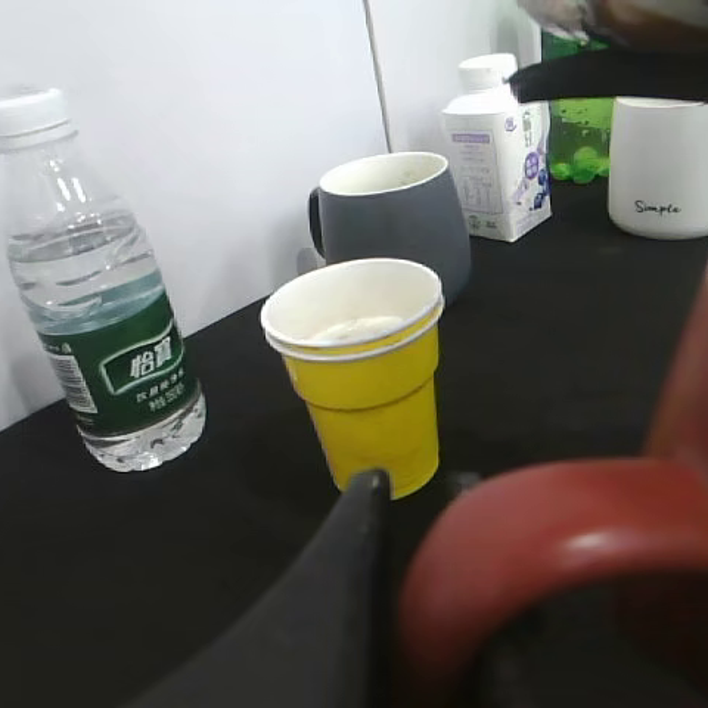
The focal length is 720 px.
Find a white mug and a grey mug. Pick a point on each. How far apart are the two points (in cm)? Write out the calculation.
White mug: pixel (679, 183), depth ≈ 46.9 cm
Grey mug: pixel (384, 205), depth ≈ 41.0 cm
Difference in the image plane ≈ 19.0 cm
Depth difference = 46.9 - 41.0 = 5.9 cm
Distance = √(difference in the image plane² + depth difference²) = √(19.0² + 5.9²) = 19.9 cm
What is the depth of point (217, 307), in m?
0.485
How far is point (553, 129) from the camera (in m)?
0.612
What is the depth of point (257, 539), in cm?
29.2
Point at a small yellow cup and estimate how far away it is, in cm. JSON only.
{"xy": [387, 419], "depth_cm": 28.4}
